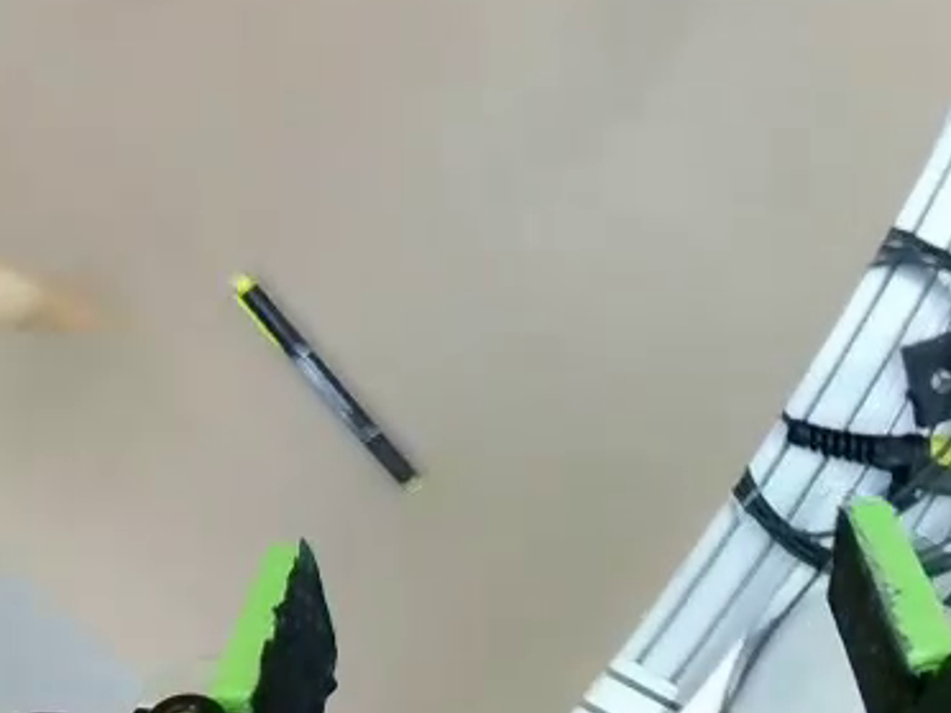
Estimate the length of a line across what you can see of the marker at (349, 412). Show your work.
Actual size ≈ 13.2 cm
Endpoints: (236, 279), (411, 486)
Apparent size = √((411 − 236)² + (486 − 279)²) = 271 px
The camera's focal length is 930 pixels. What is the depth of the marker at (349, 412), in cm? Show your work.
Depth = focal length × actual size / apparent size = 930 × 13.2 / 271 = 45.3 cm
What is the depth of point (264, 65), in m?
0.450
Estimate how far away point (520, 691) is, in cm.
44.2
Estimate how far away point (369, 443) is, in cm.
43.6
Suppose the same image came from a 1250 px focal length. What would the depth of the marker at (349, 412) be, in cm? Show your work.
Depth = focal length × actual size / apparent size = 1250 × 13.2 / 271 = 60.9 cm
